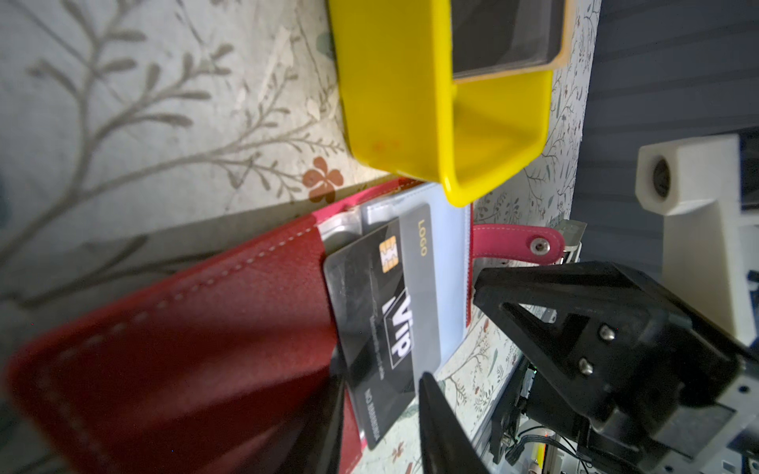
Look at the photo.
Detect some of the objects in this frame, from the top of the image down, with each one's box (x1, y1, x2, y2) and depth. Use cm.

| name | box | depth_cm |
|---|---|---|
| yellow plastic container | [329, 0, 552, 206] | 6.2 |
| red leather wallet | [7, 179, 564, 474] | 5.8 |
| black VIP card | [324, 205, 438, 449] | 9.7 |

